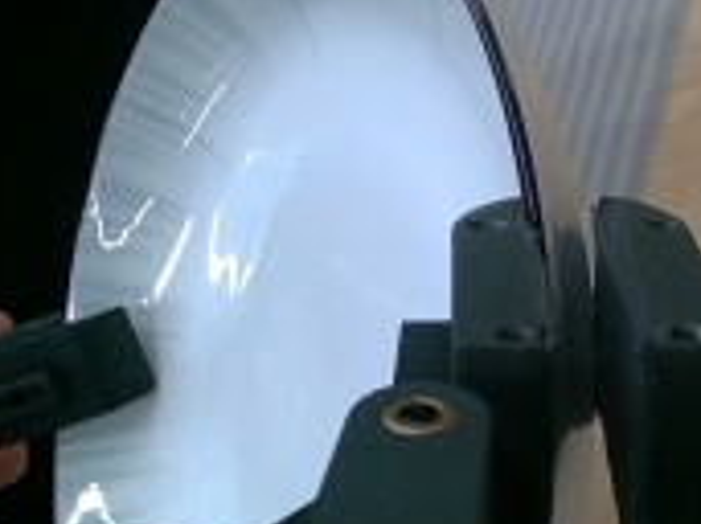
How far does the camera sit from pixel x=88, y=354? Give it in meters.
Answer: Looks like 0.228 m.
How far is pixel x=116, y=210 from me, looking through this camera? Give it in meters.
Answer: Around 0.230 m.
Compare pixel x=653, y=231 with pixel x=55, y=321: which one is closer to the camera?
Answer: pixel x=653, y=231
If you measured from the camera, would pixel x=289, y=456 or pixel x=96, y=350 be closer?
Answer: That's pixel x=289, y=456.
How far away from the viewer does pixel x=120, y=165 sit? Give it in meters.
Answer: Somewhere near 0.227 m.
